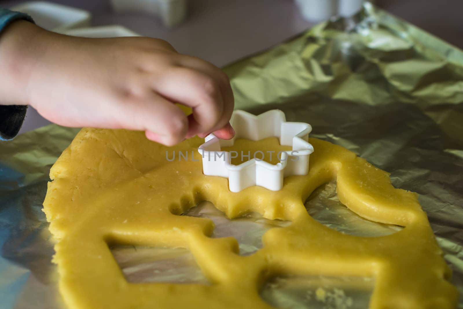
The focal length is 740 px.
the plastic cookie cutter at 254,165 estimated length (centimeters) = 5.2
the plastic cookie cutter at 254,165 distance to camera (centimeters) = 34.5
